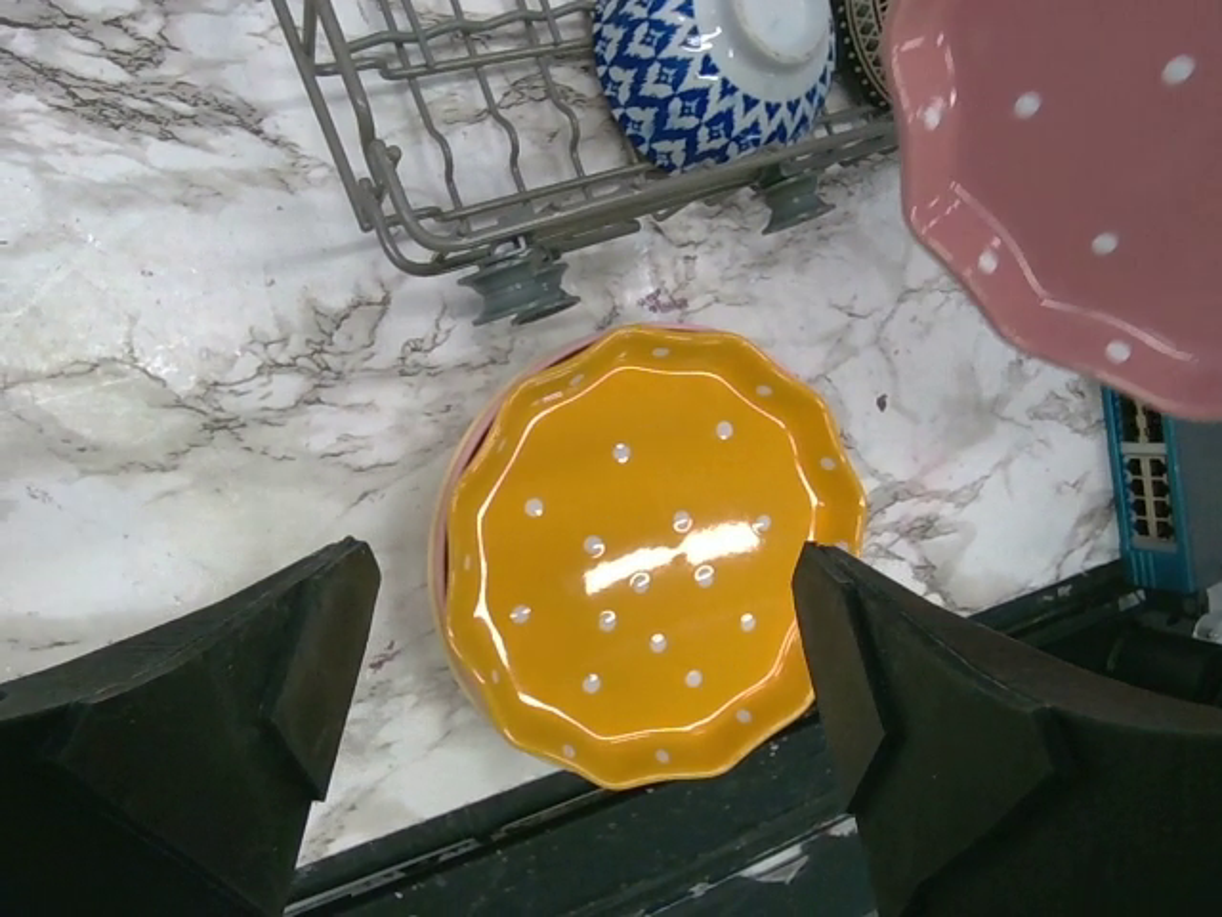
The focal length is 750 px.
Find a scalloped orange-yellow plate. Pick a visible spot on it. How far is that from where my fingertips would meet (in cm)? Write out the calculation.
Where the fingertips would meet: at (583, 562), depth ≈ 14.9 cm
Scalloped orange-yellow plate: at (638, 501), depth ≈ 32.5 cm
Forward = object depth - fingertip depth = 32.5 - 14.9 = 17.6 cm
Right of the fingertips ≈ 1.6 cm
Down from the fingertips ≈ -0.4 cm
Straight-line distance = √(forward² + right² + down²) = √(17.6² + 1.6² + (-0.4)²) = 17.7 cm
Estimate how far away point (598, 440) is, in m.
0.316
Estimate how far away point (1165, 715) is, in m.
0.066
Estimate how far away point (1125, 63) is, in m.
0.184
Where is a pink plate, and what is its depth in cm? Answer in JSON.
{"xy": [1062, 123], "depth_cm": 19.6}
